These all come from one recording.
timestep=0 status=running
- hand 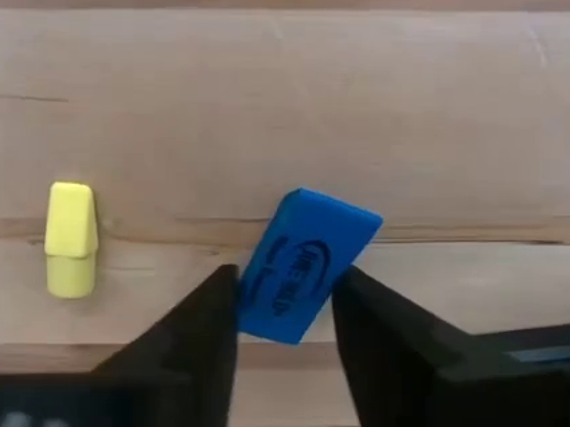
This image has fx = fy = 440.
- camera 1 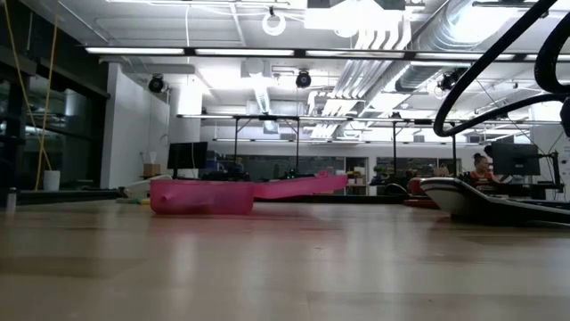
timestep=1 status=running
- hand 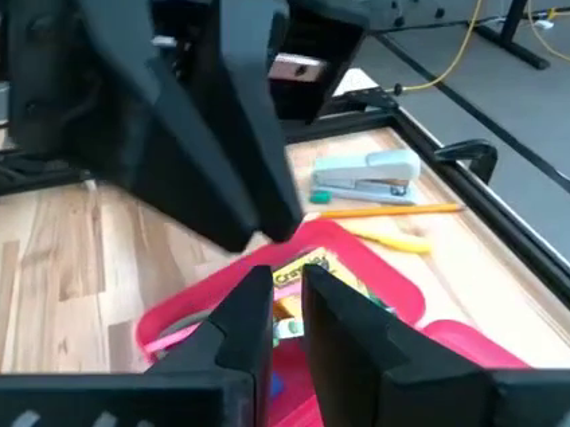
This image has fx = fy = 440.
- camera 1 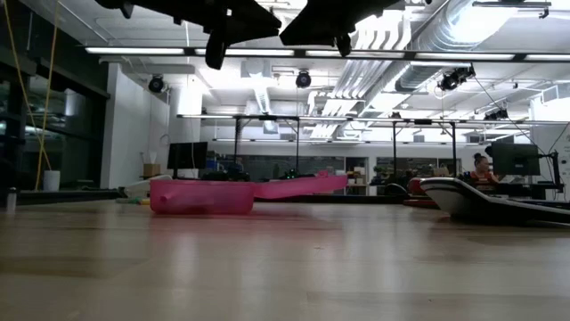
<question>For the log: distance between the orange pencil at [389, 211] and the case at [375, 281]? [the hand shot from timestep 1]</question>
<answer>0.132 m.</answer>
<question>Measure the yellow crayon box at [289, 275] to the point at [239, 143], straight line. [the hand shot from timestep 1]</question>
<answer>0.287 m.</answer>
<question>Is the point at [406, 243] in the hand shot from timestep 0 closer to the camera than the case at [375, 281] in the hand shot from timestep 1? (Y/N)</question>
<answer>Y.</answer>
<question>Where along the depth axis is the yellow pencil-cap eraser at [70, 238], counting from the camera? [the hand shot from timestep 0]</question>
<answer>0.094 m.</answer>
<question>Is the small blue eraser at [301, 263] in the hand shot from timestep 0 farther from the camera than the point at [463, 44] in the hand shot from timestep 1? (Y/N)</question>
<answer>N.</answer>
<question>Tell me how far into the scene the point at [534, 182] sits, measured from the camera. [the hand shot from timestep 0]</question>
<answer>0.095 m.</answer>
